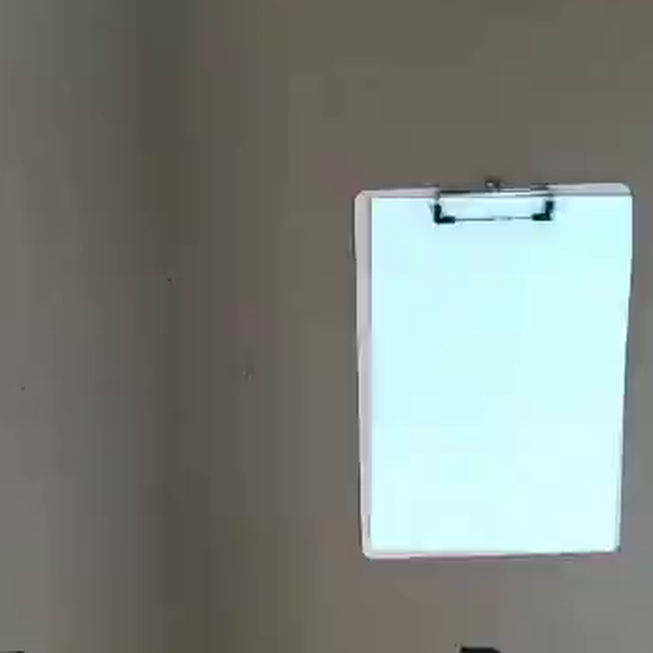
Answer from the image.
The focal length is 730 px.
From this photo, how wide is the clipboard?
Answer:
22.2 centimetres
